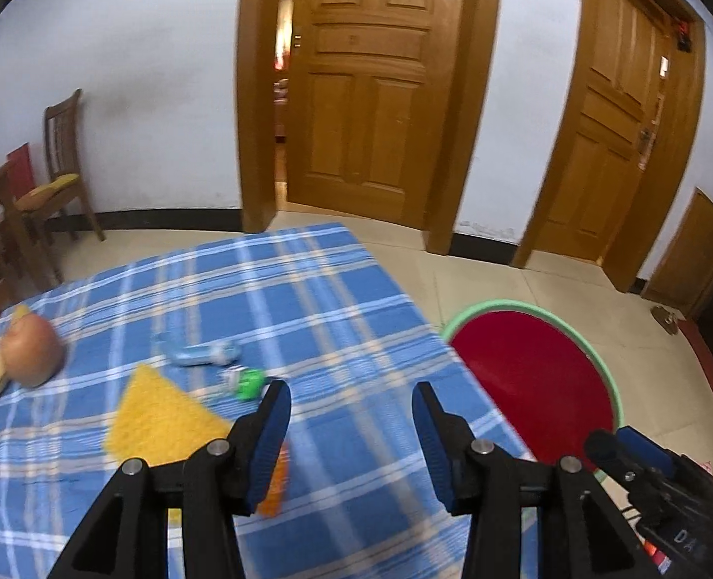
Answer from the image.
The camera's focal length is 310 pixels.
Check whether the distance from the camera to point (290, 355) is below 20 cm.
No

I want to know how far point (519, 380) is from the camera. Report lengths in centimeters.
39.8 cm

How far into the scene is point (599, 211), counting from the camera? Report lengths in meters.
1.418 m

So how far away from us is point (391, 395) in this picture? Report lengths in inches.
8.9 in

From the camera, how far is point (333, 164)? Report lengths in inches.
59.7 in

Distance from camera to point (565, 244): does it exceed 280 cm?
No

